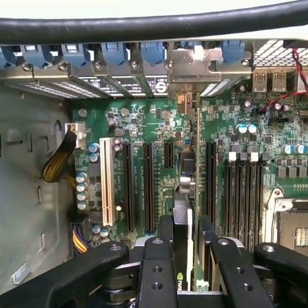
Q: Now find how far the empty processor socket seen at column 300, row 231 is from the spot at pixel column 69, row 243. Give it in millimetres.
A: About 235 millimetres.
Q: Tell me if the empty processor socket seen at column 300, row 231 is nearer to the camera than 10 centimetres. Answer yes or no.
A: No.
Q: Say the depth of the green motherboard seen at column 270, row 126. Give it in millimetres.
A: Roughly 249 millimetres from the viewpoint.
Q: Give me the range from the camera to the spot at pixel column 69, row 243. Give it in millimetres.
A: I'd say 262 millimetres.
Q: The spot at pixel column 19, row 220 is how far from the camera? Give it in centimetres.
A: That's 18.3 centimetres.
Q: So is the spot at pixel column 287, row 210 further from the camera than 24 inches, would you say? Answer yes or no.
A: No.
